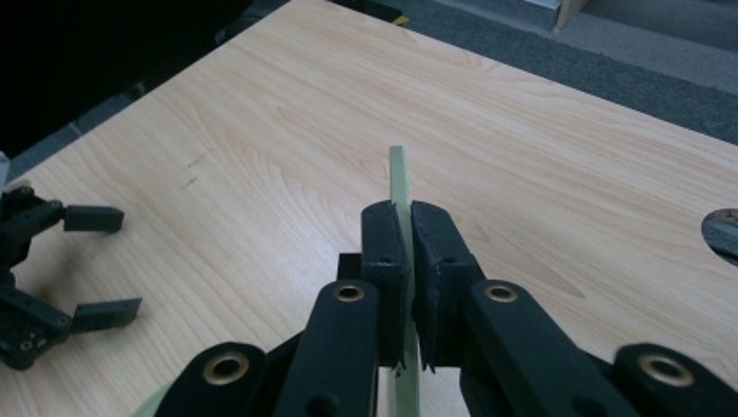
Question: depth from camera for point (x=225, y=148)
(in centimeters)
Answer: 37.8 centimeters

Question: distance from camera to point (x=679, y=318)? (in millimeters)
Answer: 233 millimeters

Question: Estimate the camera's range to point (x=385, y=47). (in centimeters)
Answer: 43.4 centimeters

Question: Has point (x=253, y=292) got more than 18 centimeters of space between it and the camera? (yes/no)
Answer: yes

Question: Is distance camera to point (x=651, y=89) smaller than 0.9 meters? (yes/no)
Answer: no

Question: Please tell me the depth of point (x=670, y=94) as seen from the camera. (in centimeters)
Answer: 110.4 centimeters

